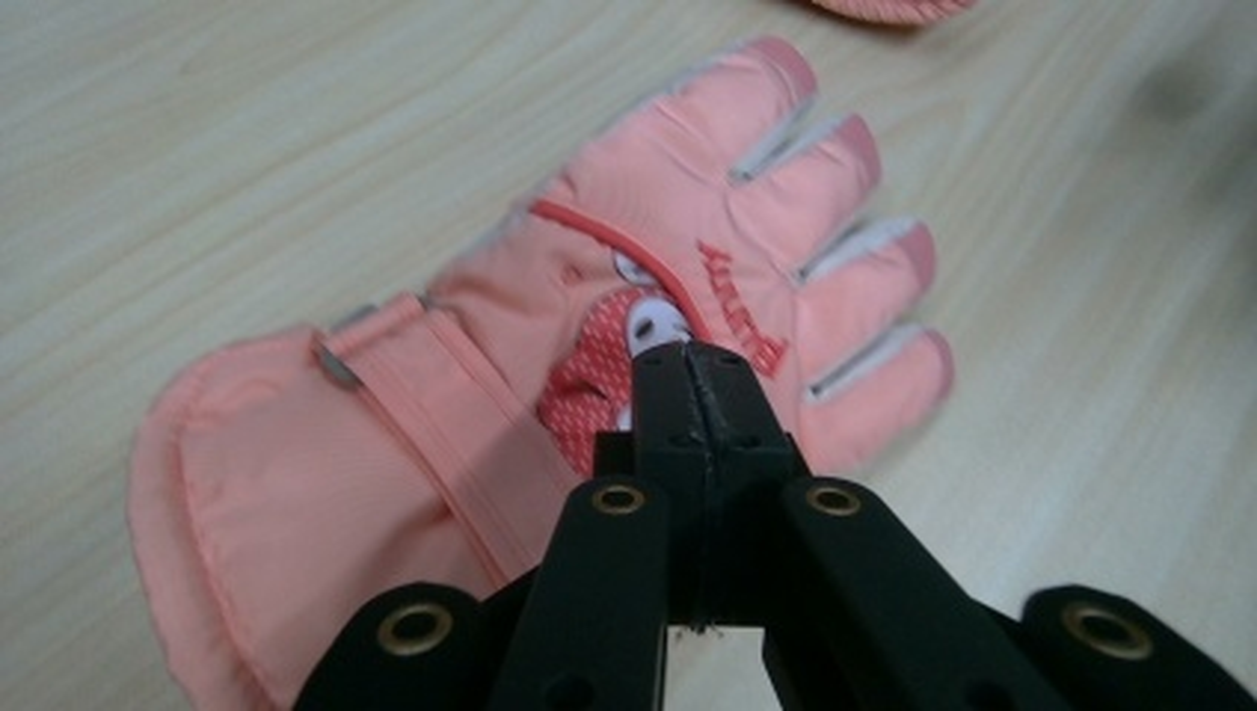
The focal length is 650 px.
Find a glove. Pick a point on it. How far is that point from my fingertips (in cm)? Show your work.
Where the fingertips would meet: at (683, 398), depth: about 11.4 cm
Glove: at (360, 466), depth: about 11.1 cm
Ahead = object depth - fingertip depth = 11.1 - 11.4 = -0.3 cm
Right of the fingertips: about -5.6 cm
Down from the fingertips: about 1.2 cm
Total distance = sqrt(ahead^2 + right^2 + down^2) = sqrt((-0.3)^2 + (-5.6)^2 + 1.2^2) = 5.7 cm
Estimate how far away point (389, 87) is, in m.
0.211
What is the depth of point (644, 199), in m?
0.138
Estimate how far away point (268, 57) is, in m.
0.211
